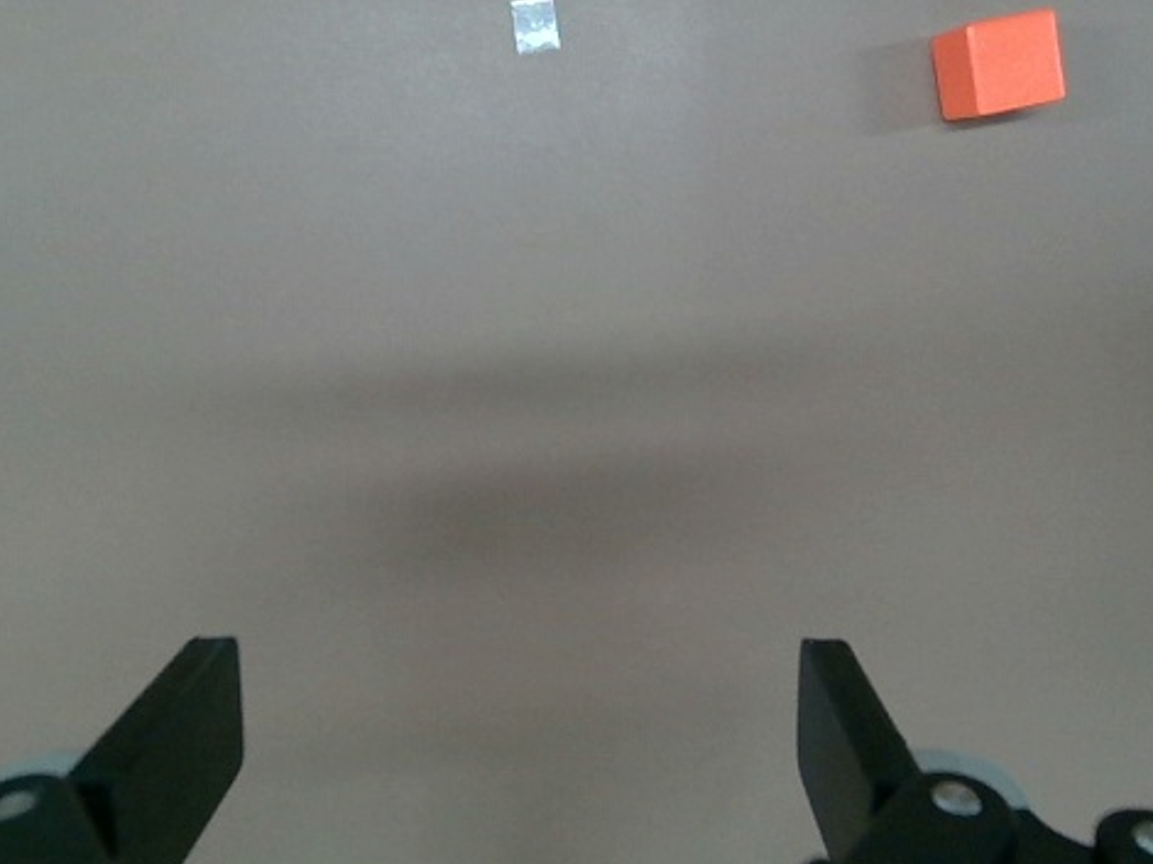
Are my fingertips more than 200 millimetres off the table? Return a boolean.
True
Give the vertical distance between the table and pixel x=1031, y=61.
47 millimetres
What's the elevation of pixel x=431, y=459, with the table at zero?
0 millimetres
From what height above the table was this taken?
555 millimetres
